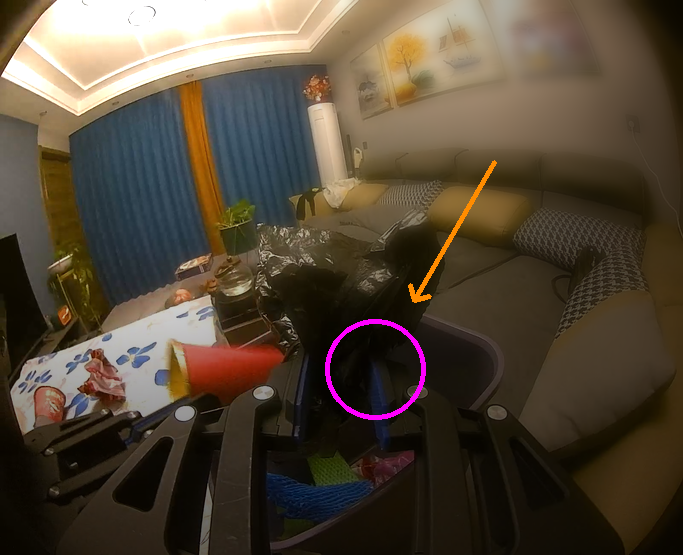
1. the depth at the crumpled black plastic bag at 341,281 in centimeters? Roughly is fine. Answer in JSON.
{"value_cm": 9}
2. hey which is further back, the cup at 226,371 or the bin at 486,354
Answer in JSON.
{"value": "bin"}
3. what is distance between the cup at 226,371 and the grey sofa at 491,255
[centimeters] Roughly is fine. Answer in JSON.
{"value_cm": 126}
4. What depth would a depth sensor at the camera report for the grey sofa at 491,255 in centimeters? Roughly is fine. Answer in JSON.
{"value_cm": 111}
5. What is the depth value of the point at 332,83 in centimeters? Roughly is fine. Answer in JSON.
{"value_cm": 281}
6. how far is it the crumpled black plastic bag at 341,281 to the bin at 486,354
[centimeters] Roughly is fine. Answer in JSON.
{"value_cm": 15}
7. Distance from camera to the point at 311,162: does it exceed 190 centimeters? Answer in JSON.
{"value": true}
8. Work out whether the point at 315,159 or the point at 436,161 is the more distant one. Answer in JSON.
{"value": "point at 315,159"}
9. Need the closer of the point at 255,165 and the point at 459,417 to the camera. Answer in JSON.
{"value": "point at 459,417"}
